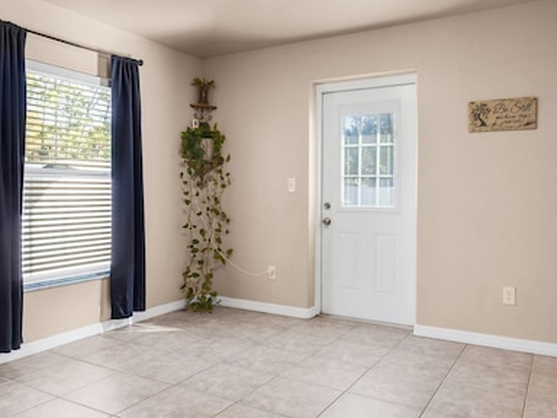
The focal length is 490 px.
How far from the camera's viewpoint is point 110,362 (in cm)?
341

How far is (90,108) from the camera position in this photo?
3.95 meters

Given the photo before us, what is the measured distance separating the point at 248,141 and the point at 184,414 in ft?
9.44

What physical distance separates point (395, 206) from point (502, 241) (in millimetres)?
926

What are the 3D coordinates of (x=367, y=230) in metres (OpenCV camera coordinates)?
(0.80, 0.19, 4.43)

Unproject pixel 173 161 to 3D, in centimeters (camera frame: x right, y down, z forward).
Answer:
(-103, -46, 478)

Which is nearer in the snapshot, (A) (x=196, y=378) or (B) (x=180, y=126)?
(A) (x=196, y=378)

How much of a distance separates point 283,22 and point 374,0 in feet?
2.62

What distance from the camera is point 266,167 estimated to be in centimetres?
479

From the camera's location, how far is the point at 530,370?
3.23 meters

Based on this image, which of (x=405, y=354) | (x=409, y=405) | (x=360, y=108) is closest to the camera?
(x=409, y=405)

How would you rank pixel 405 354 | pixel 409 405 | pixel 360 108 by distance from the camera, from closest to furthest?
pixel 409 405 → pixel 405 354 → pixel 360 108

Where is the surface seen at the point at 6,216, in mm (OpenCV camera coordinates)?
(-1800, 52, 3234)

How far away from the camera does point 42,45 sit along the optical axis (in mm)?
3568

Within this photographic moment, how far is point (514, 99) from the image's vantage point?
3609mm

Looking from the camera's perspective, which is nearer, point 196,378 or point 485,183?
point 196,378

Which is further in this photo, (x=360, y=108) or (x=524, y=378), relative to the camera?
(x=360, y=108)

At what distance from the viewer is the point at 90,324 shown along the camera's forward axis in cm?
399

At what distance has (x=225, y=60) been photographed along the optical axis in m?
4.99

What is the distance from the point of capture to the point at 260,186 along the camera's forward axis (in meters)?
4.83

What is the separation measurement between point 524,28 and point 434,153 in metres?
1.09

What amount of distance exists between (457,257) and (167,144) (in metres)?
2.78

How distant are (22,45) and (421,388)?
3.40 m
